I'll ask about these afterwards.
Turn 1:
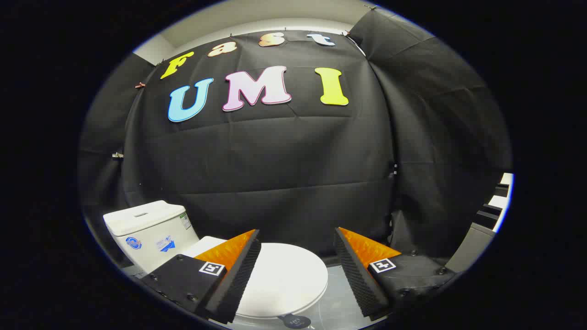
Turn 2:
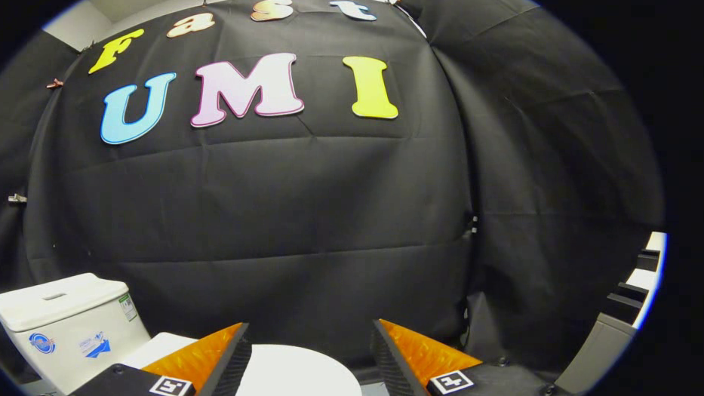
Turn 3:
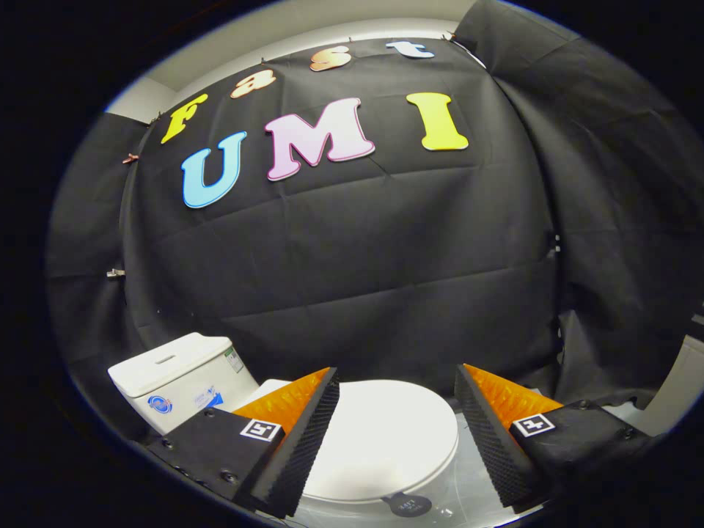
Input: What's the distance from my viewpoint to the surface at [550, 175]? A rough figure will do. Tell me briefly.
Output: Roughly 55 cm.
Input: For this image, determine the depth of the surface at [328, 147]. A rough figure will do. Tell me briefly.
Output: 69 cm.
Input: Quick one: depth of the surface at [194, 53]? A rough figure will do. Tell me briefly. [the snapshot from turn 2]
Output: Estimated at 62 cm.
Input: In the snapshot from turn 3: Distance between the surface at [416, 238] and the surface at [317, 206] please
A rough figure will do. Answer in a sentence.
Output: The distance is about 33 cm.
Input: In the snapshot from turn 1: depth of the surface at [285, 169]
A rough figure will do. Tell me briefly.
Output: 72 cm or so.
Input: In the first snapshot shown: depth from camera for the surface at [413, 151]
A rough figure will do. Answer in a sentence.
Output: I'd estimate 62 cm.
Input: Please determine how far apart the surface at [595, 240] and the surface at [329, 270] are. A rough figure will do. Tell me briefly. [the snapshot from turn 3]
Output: Somewhere around 87 cm.
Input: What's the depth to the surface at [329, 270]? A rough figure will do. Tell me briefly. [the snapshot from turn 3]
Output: Roughly 74 cm.
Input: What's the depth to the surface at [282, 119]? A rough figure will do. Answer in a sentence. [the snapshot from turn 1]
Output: It's about 70 cm away.
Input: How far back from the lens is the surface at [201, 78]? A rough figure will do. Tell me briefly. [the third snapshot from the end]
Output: 61 cm.
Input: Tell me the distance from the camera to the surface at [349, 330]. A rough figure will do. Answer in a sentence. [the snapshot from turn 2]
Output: It's 72 cm away.
